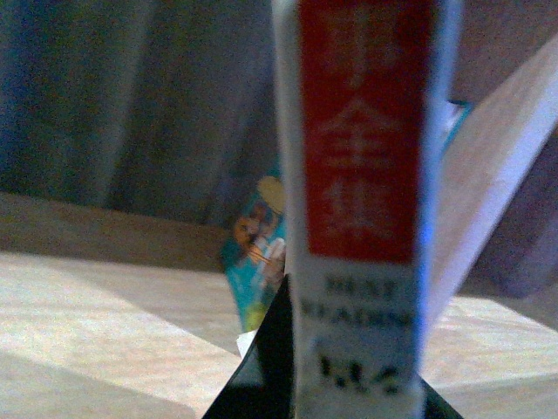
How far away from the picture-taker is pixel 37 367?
20.5 cm

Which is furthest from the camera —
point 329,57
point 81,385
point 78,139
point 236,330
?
point 78,139

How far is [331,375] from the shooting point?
0.060m

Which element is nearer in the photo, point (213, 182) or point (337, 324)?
point (337, 324)

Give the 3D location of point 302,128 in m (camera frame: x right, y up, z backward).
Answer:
(0.004, 0.015, -0.060)

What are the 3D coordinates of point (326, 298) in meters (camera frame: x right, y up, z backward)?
(0.008, -0.015, -0.061)

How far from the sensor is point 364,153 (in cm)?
5.6

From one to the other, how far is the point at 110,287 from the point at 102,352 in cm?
7.4

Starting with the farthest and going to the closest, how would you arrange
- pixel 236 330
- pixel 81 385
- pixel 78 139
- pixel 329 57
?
pixel 78 139, pixel 236 330, pixel 81 385, pixel 329 57

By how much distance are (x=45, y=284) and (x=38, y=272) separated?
16 millimetres

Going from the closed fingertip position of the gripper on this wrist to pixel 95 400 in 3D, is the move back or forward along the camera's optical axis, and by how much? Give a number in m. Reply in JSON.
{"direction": "forward", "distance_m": 0.098}

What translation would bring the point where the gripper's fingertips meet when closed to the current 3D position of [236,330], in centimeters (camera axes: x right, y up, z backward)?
(-4.6, -8.0, -20.2)

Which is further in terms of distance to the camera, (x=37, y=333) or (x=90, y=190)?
(x=90, y=190)

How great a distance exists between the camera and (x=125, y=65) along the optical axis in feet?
1.441

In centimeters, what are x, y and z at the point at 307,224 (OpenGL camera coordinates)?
(0.5, -0.2, -6.2)

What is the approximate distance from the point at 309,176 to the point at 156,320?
0.258m

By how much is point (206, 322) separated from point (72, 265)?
12.7 centimetres

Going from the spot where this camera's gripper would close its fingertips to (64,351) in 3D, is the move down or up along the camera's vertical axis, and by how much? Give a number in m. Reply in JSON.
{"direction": "down", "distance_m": 0.066}

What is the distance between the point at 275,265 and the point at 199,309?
3.13 inches

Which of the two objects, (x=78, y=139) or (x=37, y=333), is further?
(x=78, y=139)

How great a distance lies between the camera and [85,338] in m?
0.237

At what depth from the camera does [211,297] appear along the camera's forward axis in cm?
33.5

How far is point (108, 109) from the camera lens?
17.90 inches

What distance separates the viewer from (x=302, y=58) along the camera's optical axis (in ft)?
0.191

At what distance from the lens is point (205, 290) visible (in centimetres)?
34.2

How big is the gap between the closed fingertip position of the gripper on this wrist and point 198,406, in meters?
0.169

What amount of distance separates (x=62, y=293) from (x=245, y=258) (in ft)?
0.529
